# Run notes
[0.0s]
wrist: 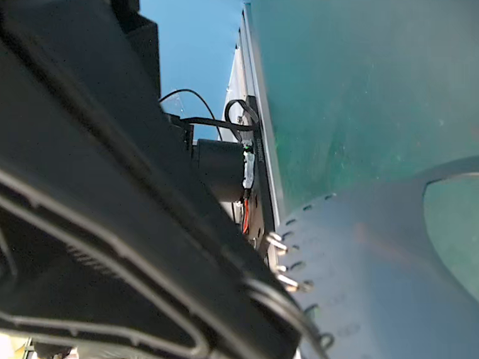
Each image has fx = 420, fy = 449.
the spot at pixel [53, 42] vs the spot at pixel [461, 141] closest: The spot at pixel [53, 42].
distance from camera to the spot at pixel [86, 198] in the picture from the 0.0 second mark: 0.067 m.
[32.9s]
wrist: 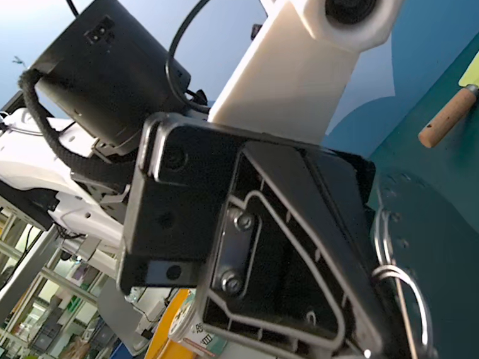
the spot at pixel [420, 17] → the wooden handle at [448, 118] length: 0.223 m.
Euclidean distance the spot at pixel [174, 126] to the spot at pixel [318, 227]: 0.054 m.
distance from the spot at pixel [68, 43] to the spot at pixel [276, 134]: 0.103 m.
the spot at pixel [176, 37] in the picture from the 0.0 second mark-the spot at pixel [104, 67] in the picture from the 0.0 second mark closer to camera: The spot at pixel [104, 67] in the picture from the 0.0 second mark.
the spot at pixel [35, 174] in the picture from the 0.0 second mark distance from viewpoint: 0.067 m.
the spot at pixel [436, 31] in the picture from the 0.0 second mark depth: 0.161 m.
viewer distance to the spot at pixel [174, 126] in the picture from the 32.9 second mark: 0.138 m.
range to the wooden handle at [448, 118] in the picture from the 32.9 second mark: 0.460 m.
